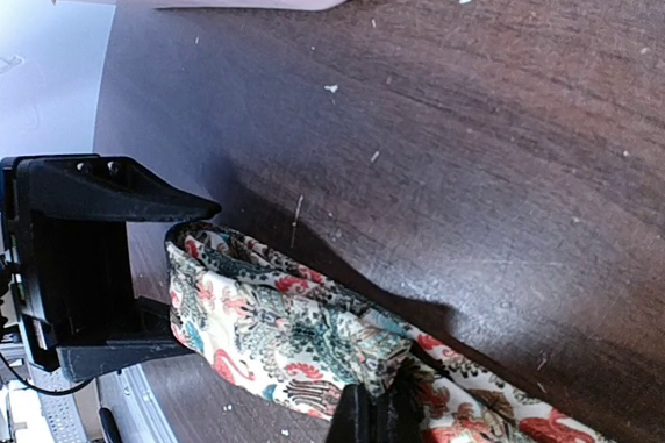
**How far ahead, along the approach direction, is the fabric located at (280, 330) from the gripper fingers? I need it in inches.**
0.5 in.

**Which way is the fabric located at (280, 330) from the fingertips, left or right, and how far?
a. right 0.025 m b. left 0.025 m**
b

